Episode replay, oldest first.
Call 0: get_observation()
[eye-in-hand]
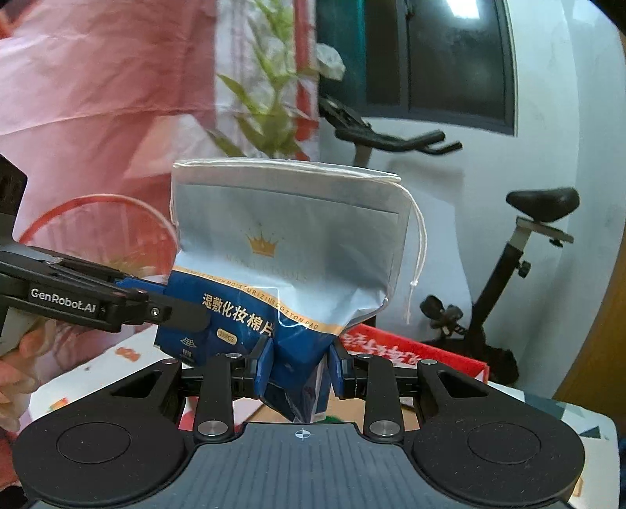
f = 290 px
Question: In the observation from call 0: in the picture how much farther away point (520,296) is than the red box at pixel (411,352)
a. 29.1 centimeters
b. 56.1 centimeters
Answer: b

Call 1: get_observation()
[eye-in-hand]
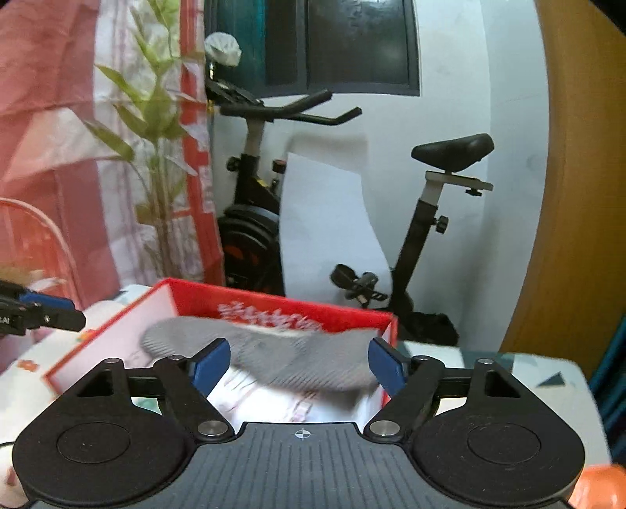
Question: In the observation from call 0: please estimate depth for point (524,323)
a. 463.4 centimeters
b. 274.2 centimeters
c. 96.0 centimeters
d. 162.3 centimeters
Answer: c

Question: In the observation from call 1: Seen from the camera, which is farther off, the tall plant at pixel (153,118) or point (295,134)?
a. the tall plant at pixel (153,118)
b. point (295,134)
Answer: b

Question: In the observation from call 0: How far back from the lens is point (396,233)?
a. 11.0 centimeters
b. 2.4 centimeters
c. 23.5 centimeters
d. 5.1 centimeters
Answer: a

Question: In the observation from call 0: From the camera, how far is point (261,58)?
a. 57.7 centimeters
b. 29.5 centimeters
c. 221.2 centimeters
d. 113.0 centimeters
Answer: a

